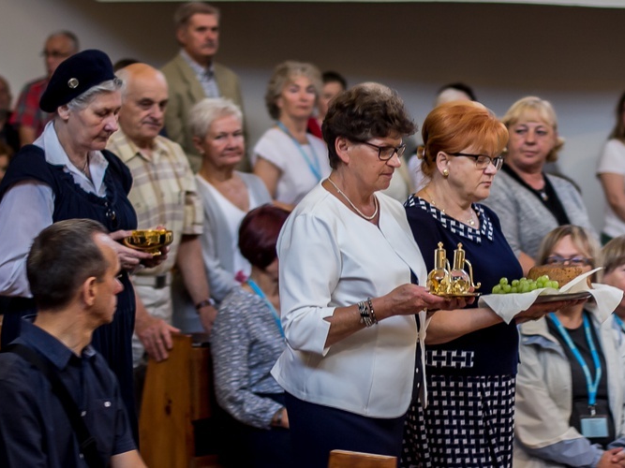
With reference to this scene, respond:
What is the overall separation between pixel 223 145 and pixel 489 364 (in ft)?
9.66

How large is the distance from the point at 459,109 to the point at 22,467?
65.5 inches

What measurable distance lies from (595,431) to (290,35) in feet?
18.1

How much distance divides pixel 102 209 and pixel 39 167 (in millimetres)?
278

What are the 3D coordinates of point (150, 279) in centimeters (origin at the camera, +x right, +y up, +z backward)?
(-60, -17, -635)

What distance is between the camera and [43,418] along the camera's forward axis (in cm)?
354

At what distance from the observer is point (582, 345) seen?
5.80m

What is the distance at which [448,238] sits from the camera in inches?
179

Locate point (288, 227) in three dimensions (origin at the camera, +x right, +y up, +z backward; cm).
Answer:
(-6, 1, -410)

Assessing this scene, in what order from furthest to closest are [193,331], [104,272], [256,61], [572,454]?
[256,61] > [193,331] > [572,454] > [104,272]

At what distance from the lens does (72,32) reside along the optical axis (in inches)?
404

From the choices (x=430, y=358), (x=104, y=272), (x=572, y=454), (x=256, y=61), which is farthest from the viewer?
(x=256, y=61)

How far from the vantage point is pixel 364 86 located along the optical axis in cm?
413

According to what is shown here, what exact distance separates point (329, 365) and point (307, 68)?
4591 mm

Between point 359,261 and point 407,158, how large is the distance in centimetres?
547

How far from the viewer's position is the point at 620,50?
35.8 ft

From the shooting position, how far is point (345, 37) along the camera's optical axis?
10834 millimetres

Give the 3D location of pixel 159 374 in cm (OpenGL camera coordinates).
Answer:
(-53, -48, -593)

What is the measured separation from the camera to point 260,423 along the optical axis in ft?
18.2

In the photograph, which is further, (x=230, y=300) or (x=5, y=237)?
(x=230, y=300)

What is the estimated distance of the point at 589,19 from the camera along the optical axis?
10857 millimetres

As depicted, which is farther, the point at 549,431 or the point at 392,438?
the point at 549,431

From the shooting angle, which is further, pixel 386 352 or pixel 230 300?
pixel 230 300
